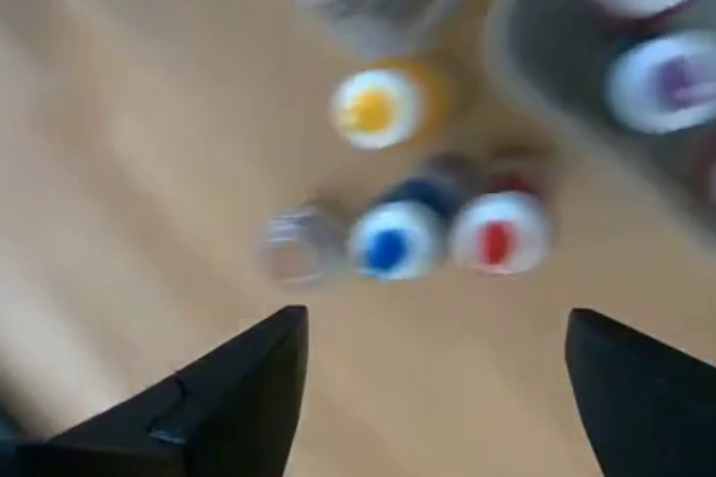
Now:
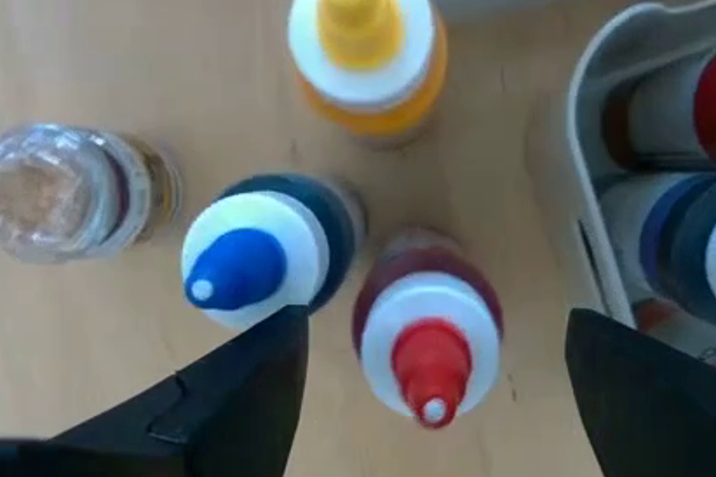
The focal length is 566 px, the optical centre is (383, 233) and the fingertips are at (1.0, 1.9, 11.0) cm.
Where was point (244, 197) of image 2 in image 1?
[375, 216]
